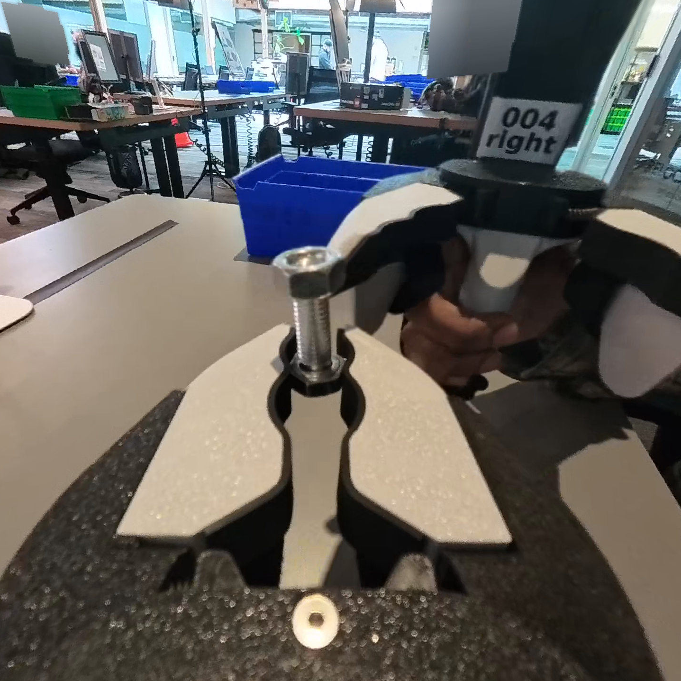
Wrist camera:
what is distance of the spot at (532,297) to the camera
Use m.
I'd say 0.204 m.
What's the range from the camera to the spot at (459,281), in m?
Approximately 0.200 m.
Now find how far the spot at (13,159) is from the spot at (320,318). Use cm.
About 324.2 cm.
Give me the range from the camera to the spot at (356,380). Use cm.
It's roughly 9.9 cm from the lens.
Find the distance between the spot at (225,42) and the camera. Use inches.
160.1 in, roughly.
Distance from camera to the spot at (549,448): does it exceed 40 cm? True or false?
False
